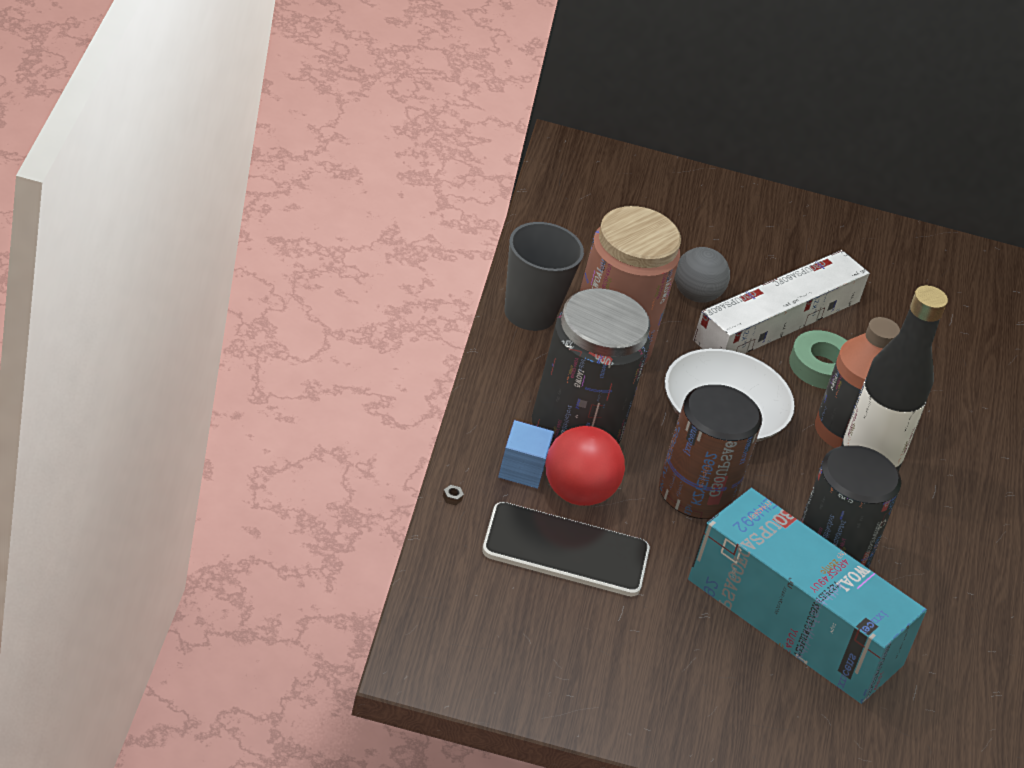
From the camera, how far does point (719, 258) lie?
271.7cm

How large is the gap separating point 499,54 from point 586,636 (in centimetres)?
231.2

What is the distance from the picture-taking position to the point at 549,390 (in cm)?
250.6

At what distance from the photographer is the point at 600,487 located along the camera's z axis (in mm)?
2451

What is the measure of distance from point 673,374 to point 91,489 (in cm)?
56.9

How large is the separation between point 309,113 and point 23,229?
92.42 inches

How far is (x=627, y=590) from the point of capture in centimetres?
241.2

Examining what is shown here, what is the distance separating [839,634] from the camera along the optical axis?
235.1 cm

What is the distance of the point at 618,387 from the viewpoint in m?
2.48

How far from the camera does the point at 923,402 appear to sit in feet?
8.21

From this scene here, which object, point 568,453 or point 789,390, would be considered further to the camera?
point 789,390

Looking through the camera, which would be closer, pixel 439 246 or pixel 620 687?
pixel 620 687

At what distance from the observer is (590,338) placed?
2.45m

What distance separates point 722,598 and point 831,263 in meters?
0.48

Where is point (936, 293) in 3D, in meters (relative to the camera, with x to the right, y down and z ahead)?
(0.385, -0.082, 2.447)

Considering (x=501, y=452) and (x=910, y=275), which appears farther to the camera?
(x=910, y=275)

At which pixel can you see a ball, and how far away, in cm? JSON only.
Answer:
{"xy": [702, 274], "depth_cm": 270.6}

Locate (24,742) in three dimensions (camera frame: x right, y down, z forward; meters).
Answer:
(-0.463, 0.340, 2.561)
